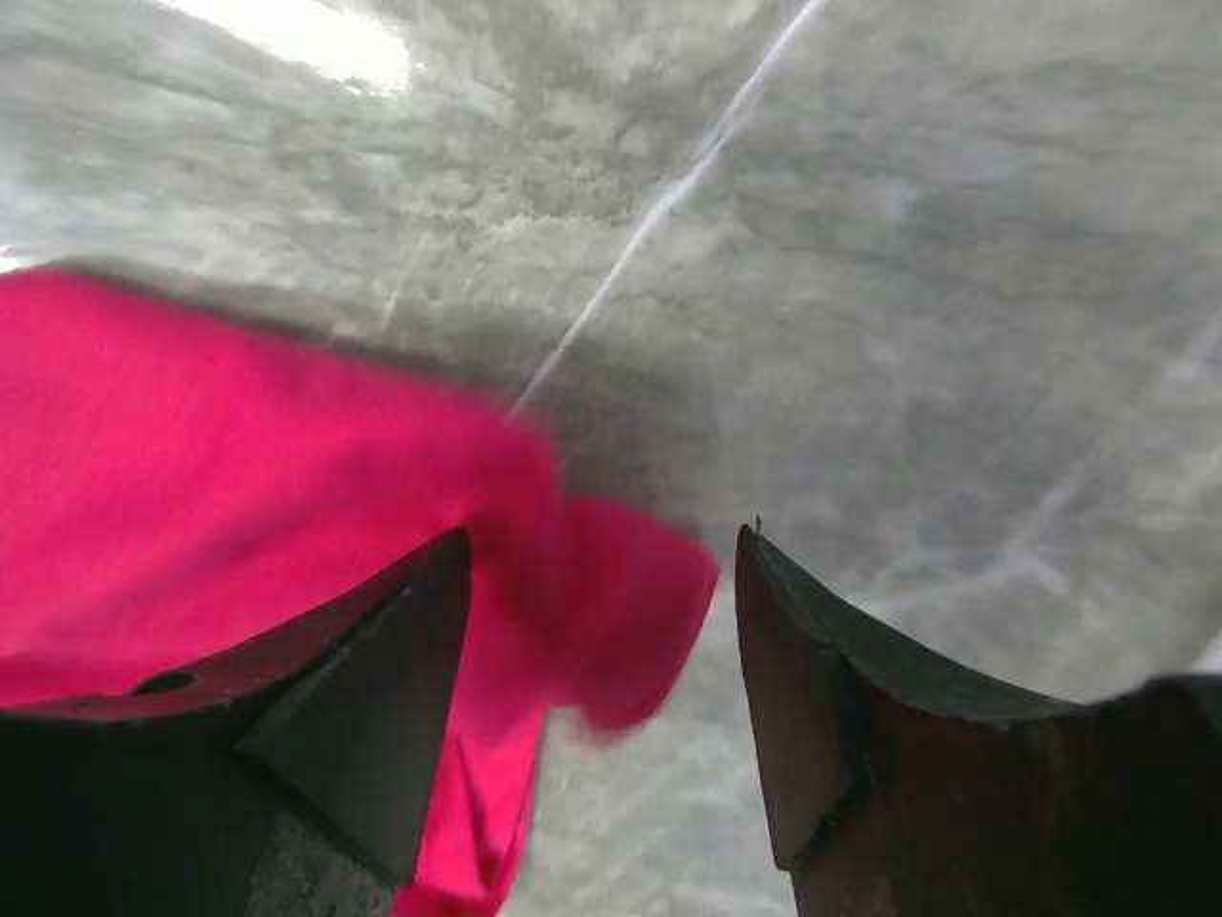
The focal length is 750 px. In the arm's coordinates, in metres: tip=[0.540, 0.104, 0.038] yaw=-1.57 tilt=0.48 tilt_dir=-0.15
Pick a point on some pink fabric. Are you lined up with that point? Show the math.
Pink fabric: at (210, 476)
Spot straight below the gripper: (596, 509)
Error right in the image ≈ -0.076 m
Error up in the image ≈ 0.013 m
Image right, in the arm's axes = (cos(yaw), sin(yaw)) = (cos(-1.57), sin(-1.57)) = (0.001, -1.000)
Image up, in the arm's axes = (-sin(yaw), cos(yaw)) = (1.000, 0.001)
Move = error right · image right + error up · image up = -0.076 · (0.001, -1.000) + 0.013 · (1.000, 0.001) = (0.013, 0.076) m
New position = tip + move = (0.540, 0.104) + (0.013, 0.076) = (0.553, 0.180) m
Length of the move = √(0.013² + 0.076²) = 0.077 m
Lined up (within 0.02 m)? 0.077 ≥ 0.02, so no
